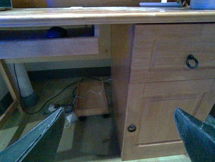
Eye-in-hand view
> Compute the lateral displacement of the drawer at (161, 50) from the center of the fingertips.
Right by 15.9 cm
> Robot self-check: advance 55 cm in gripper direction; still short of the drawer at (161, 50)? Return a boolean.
False
